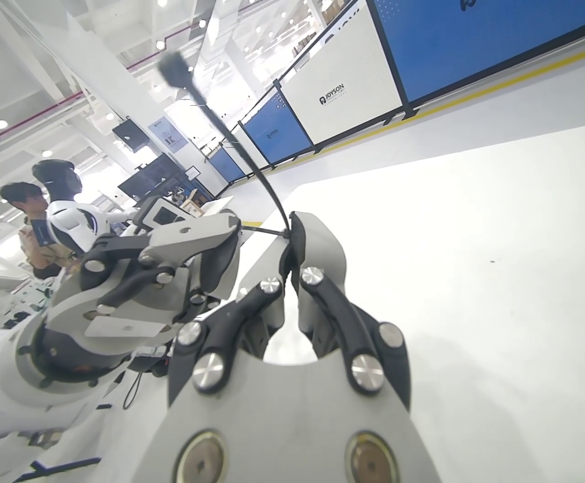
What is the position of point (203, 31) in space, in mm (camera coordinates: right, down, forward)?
(-2295, -4357, 4553)

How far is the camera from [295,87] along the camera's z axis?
8.617 feet

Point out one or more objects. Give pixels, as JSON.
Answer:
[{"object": "zip tie", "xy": [237, 147]}]

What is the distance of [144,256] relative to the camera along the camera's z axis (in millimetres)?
111

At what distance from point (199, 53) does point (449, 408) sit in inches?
270.32

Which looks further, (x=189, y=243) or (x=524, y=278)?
(x=524, y=278)

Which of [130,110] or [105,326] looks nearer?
[105,326]

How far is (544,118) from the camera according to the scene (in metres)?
1.194

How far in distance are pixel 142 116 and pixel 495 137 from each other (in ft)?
14.409

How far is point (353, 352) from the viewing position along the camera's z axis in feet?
0.199

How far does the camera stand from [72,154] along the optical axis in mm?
4058

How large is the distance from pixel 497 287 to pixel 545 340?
0.161 feet

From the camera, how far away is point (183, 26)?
170.00 inches

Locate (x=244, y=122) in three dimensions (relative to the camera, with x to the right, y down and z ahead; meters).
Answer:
(-1.071, -1.810, 3.523)

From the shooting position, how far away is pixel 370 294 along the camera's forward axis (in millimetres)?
267

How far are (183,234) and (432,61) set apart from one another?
2542 millimetres

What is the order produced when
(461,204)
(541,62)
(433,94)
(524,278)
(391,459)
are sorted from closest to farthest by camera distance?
(391,459), (524,278), (461,204), (541,62), (433,94)

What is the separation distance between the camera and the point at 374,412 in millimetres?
49
